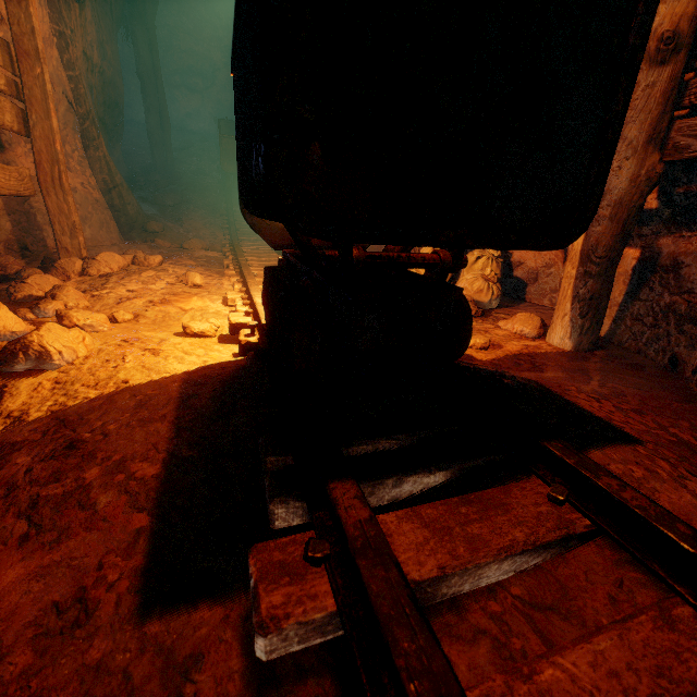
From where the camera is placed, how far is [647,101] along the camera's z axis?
84.5 inches

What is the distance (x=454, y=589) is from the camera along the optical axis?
0.82 meters

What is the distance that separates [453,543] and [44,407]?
1708 mm

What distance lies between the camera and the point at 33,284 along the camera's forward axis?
2959 millimetres

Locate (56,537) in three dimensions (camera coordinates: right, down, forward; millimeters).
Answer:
(-783, 506, 934)

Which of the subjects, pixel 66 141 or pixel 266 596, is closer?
pixel 266 596

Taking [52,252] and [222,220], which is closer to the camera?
[52,252]

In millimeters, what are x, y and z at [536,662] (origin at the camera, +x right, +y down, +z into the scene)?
(339, 567, 629)

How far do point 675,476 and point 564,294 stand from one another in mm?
1879

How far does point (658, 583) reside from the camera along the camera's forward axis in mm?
856

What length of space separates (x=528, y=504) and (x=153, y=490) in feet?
3.58

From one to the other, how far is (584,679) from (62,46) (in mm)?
7552

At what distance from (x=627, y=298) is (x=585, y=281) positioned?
2.29 ft

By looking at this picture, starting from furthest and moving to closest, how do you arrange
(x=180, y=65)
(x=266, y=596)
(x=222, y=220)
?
(x=180, y=65)
(x=222, y=220)
(x=266, y=596)

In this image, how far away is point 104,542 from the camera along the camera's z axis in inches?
36.1

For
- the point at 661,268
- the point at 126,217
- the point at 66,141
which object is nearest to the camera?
the point at 661,268

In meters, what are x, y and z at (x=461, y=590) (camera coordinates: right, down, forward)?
(0.27, 0.58, 0.83)

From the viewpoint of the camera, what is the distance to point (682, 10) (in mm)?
1950

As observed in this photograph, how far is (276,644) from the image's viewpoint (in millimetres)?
677

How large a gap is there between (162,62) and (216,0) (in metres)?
2.63

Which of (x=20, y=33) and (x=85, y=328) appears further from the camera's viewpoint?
(x=20, y=33)

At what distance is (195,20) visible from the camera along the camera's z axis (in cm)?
1113

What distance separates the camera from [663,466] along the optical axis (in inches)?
46.2
